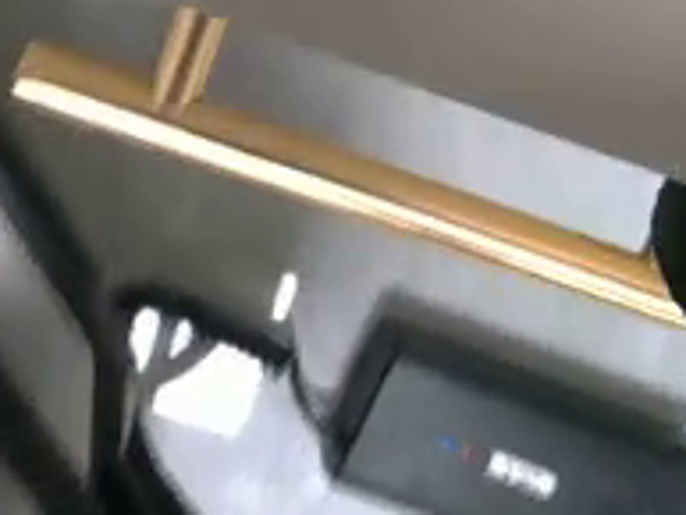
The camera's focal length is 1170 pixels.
Input: Is the point at 591,495 nearer to the camera than the point at 111,168, or the other way round?
Output: The point at 111,168
Input: What's the straight distance from the point at 506,449 over to the point at 111,168? Give it in inches.
Output: Roughly 11.7 inches
Input: is the point at 506,449 further away than 40 inches from cam
Output: No
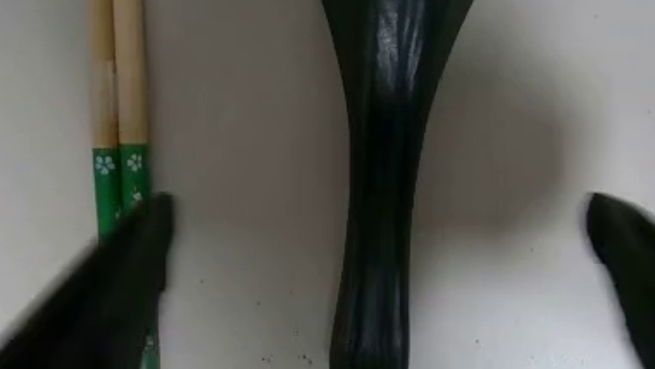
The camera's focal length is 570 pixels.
Input: Is the point at 212,312 nearer to the camera than the point at 395,276, or the other way round?
Output: The point at 395,276
Input: What's the straight distance from the point at 531,145 over to the point at 395,276? Give it in inches.
Output: Roughly 1.9 inches
Input: is the point at 369,178 further away than 3 inches from cam
Output: Yes
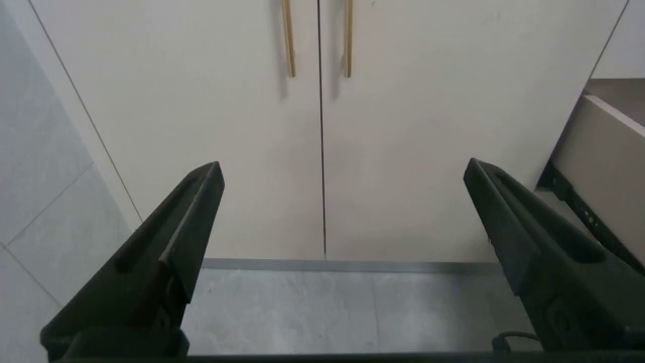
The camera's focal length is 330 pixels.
Input: Is the point at 288,203 nearer to the camera than the point at 410,17, or the other way round?
Output: The point at 410,17
Input: What's the straight distance from the point at 144,21 over to the point at 125,103? Give it in inches.
Output: Roughly 5.3 inches
Input: is the point at 50,166 further away than 30 inches from cam
Output: No
